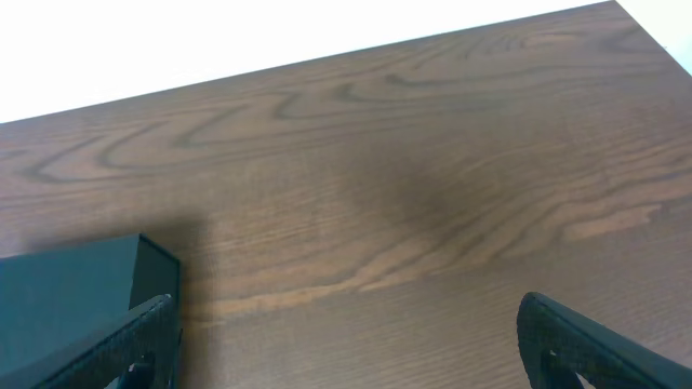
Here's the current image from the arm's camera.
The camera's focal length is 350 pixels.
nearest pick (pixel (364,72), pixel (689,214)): pixel (689,214)
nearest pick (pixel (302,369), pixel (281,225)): pixel (302,369)
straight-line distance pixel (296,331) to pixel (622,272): 33.2 cm
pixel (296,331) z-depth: 34.7 cm
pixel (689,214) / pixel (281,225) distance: 44.3 cm
